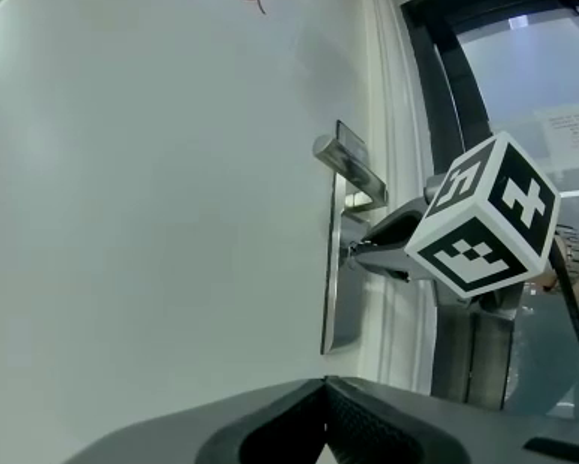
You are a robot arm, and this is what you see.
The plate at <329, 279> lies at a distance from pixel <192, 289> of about 16.0 cm.
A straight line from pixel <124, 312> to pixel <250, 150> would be 17.7 cm long.
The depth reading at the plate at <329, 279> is 26.6 cm.
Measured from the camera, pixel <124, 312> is 13.4 cm away.
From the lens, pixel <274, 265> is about 22.2 cm away.
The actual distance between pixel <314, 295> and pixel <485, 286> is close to 17.5 cm.
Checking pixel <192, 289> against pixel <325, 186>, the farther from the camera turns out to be pixel <325, 186>.
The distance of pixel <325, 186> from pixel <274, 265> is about 13.0 cm.
